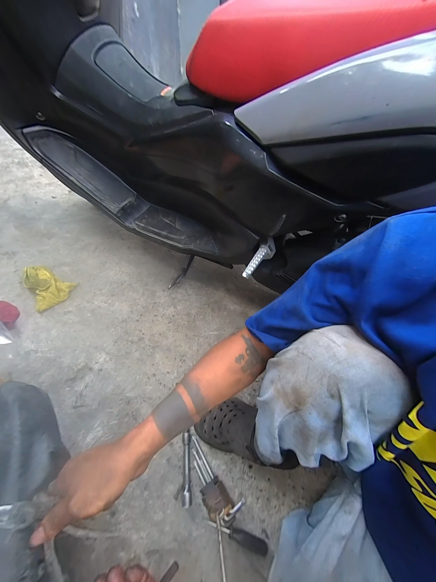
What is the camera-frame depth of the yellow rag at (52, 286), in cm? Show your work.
Edge pixels: (27, 266), (48, 310)
True span across the view: about 17.9 cm
Span in the image = sqrt((48 - 27)^2 + (310 - 266)^2) = 49 px
Focal length: about 190 px
Depth = focal length * true span / span in the image = 190 * 17.9 / 49 = 69.4 cm
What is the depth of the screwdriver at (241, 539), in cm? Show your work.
Edge pixels: (220, 527), (268, 551)
True span across the view: about 11.1 cm
Span in the image = sqrt((268 - 220)^2 + (551 - 527)^2) = 54 px
Depth = focal length * true span / span in the image = 190 * 11.1 / 54 = 39.1 cm
